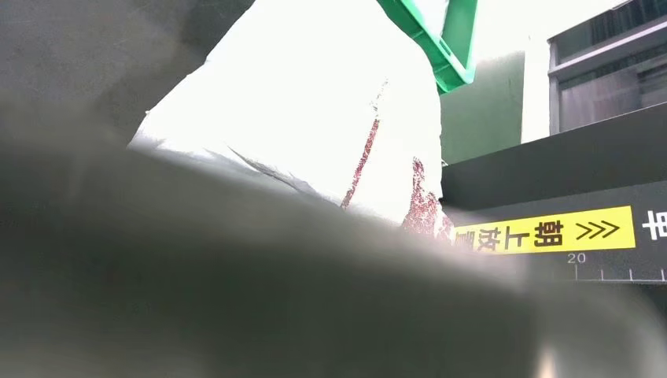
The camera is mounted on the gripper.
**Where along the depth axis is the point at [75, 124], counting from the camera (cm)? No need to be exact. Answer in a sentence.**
From the viewpoint of this photo, the point at [75, 124] is 20 cm away.

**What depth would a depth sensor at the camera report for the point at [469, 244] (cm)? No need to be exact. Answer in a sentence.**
The scene depth at the point at [469, 244] is 20 cm.

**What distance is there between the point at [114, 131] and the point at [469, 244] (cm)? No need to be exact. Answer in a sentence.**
The segment joining the point at [114, 131] and the point at [469, 244] has a length of 23 cm.

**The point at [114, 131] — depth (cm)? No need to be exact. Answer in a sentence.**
The estimated depth of the point at [114, 131] from the camera is 21 cm.

